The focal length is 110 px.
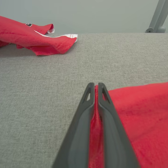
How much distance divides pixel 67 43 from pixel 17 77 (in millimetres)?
107

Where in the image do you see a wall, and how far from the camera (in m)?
(105, 14), 0.491 m

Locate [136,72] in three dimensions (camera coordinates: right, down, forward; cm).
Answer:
(8.8, -2.0, 18.4)

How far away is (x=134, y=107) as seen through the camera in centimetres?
13.1

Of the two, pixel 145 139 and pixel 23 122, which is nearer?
pixel 145 139

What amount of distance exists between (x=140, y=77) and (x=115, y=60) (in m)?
0.054

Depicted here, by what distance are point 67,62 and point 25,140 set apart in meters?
0.133

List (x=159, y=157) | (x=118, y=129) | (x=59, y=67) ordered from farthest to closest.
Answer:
(x=59, y=67) → (x=159, y=157) → (x=118, y=129)

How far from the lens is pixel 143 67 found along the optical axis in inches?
7.42

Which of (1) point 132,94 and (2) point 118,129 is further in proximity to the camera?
(1) point 132,94

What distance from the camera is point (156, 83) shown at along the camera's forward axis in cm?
16.0

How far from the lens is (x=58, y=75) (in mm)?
189

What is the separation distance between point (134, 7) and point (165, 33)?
0.271m

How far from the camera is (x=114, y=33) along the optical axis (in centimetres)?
27.7

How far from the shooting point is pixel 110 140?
0.060 m

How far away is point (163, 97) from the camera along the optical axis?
140mm

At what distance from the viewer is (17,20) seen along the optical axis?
0.522m

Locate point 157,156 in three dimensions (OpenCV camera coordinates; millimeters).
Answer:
(75, 75, 112)
